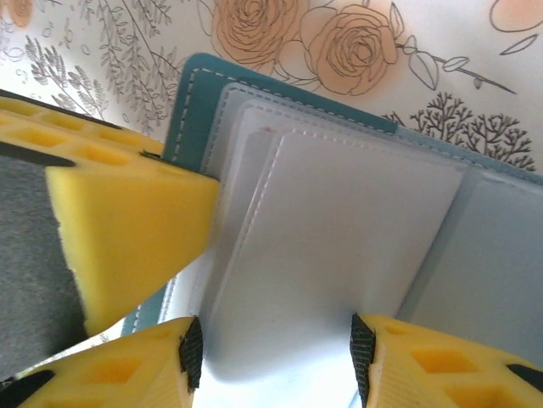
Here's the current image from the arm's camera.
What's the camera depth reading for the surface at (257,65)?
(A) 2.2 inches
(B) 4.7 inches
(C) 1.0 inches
B
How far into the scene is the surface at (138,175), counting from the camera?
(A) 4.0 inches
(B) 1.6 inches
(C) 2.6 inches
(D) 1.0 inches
C
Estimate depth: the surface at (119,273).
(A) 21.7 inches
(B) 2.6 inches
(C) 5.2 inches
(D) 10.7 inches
B
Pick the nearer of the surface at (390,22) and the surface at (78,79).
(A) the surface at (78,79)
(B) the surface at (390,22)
B
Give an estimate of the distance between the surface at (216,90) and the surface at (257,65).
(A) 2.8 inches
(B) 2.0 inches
B
